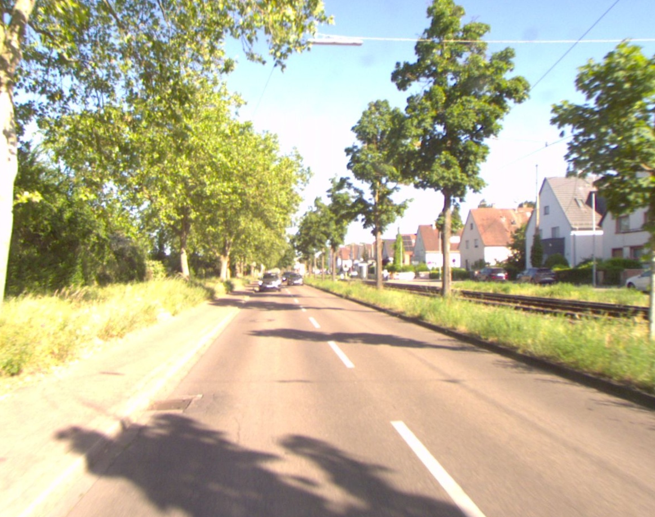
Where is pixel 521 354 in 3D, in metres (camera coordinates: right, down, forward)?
(3.19, 1.63, 9.00)

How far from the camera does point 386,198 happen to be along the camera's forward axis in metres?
25.9

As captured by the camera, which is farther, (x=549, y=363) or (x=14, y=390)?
(x=549, y=363)

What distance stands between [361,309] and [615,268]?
27.9 m

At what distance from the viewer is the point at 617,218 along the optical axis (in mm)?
7856

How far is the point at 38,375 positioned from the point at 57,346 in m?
1.03

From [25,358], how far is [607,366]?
25.7 ft

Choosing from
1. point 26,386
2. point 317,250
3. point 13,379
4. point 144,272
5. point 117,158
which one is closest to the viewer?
point 13,379

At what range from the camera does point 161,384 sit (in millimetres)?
7153

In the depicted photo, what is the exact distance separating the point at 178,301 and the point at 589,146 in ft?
45.3

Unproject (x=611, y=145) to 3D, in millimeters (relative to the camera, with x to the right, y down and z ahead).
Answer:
(3905, -1559, 7766)

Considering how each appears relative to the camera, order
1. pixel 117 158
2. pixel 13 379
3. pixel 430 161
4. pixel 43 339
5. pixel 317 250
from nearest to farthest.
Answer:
1. pixel 13 379
2. pixel 43 339
3. pixel 117 158
4. pixel 430 161
5. pixel 317 250

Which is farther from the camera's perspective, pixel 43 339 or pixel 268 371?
pixel 268 371

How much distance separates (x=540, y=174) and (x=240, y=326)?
143 feet

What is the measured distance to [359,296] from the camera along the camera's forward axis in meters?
26.3

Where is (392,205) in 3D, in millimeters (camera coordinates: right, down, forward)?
(3051, -2574, 26130)

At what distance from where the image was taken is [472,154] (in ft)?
51.3

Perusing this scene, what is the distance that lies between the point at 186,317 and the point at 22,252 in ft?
28.5

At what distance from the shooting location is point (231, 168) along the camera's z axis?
2401 centimetres

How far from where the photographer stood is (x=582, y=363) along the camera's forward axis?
7.36 m

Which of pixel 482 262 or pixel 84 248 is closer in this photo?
pixel 84 248

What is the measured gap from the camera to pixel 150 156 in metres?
10.4

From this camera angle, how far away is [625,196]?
803 centimetres
